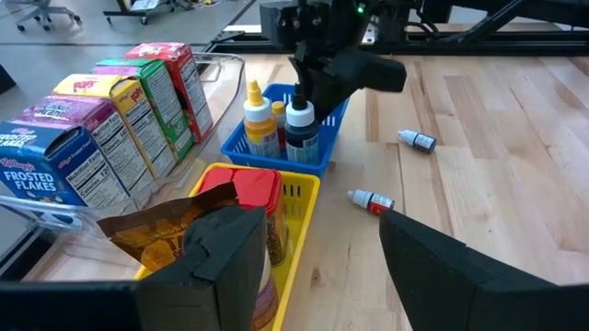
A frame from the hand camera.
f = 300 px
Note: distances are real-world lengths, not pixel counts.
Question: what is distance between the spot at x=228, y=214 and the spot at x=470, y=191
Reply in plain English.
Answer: The real-world distance between the spot at x=228, y=214 and the spot at x=470, y=191 is approximately 27.2 centimetres.

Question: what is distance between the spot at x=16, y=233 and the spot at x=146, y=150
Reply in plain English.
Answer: The real-world distance between the spot at x=16, y=233 and the spot at x=146, y=150 is approximately 14.5 centimetres.

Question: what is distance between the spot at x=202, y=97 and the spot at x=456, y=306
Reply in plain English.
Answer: The real-world distance between the spot at x=202, y=97 and the spot at x=456, y=306 is approximately 39.0 centimetres.

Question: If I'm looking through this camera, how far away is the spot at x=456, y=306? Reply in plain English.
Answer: The depth at the spot at x=456, y=306 is 6.4 centimetres.

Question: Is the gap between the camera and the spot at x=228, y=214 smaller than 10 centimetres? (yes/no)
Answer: no

